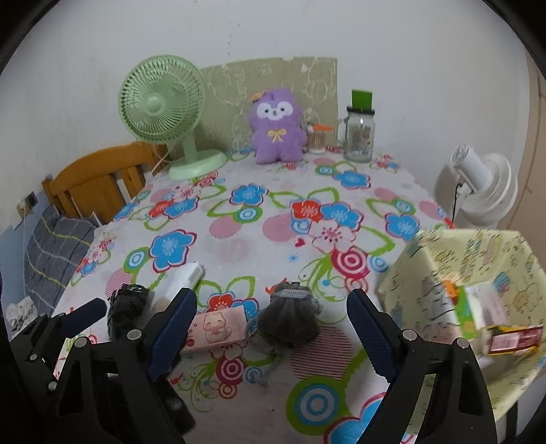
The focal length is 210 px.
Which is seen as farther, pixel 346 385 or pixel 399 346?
pixel 346 385

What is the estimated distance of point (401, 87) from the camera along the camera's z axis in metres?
0.425

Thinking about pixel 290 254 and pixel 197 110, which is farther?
pixel 197 110

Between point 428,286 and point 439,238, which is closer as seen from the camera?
point 428,286

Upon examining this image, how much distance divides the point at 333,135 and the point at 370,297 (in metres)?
0.517

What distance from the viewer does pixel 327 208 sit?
0.334 meters

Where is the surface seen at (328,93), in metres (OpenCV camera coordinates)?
(0.161, -0.397, 0.483)

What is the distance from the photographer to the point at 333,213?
1.056 feet

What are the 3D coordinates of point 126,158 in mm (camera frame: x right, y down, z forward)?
(-517, -271, 587)

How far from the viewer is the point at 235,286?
234mm

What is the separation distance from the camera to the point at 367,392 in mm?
129

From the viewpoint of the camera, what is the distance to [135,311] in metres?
0.189

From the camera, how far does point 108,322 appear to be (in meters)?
0.162

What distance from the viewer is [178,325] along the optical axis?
85 millimetres

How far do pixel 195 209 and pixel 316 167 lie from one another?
0.930ft

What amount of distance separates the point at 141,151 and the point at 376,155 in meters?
0.739

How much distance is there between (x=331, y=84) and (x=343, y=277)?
533 mm

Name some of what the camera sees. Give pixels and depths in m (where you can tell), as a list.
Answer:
- yellow fabric bin (478,301)
- grey drawstring pouch (290,323): 0.162 m
- pink pack (214,329): 0.184 m
- white fan (484,188)
- black bag (126,311): 0.173 m
